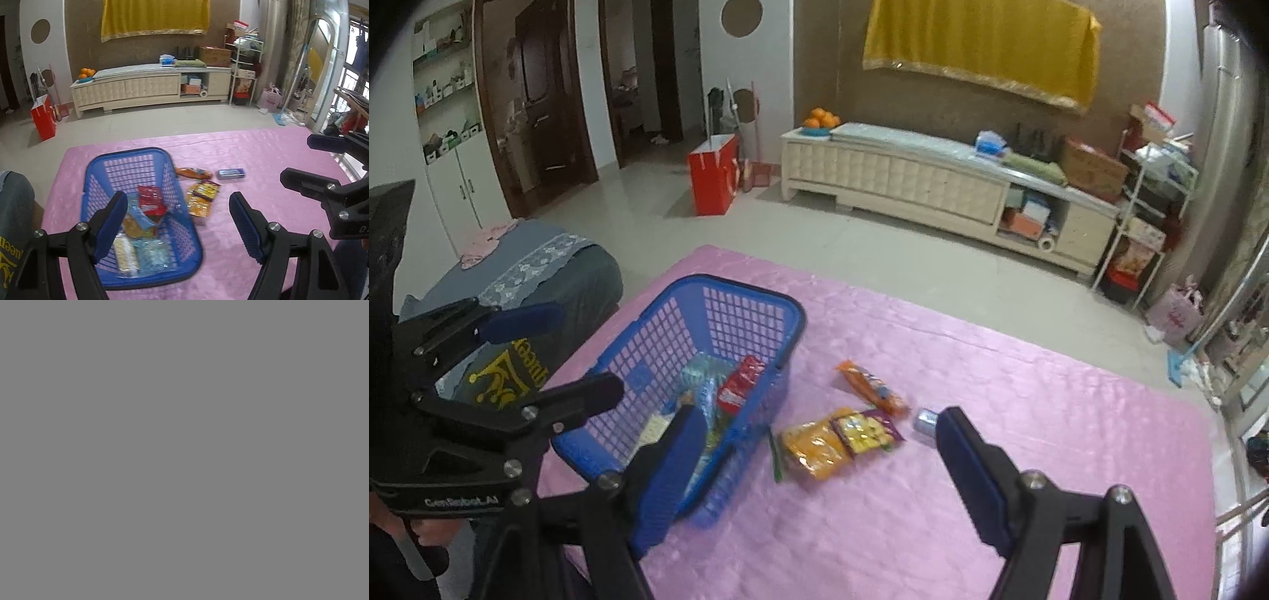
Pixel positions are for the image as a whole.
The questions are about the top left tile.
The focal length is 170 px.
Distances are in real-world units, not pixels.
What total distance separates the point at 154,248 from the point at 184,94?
1640mm

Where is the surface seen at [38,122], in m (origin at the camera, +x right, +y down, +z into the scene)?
(-1.342, -0.246, 1.054)

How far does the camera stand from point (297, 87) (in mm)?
1940

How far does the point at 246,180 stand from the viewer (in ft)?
1.522

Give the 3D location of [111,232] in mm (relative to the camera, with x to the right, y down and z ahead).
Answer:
(-42, 49, 80)

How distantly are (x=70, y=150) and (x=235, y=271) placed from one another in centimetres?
65.2

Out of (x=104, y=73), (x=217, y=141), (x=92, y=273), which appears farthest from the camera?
(x=104, y=73)

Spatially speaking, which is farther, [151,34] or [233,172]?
[151,34]

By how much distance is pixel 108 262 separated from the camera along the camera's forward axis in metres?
0.228

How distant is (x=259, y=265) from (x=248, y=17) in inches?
90.77

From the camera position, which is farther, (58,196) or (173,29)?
(173,29)

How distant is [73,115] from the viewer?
1.539 meters

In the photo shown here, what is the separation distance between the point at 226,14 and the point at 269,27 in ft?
1.723

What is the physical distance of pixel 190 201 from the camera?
38.3 cm

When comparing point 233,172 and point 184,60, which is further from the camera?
point 184,60

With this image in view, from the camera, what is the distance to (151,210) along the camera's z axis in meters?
0.333

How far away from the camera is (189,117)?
1.554 m

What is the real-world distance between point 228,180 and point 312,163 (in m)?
0.395

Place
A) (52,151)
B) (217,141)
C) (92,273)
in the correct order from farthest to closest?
(52,151)
(217,141)
(92,273)

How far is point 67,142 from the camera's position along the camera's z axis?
3.938 feet

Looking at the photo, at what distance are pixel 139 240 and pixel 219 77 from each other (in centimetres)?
172.3

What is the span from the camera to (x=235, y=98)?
1.786 meters

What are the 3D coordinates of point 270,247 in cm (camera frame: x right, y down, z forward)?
(4.3, 4.8, 6.3)
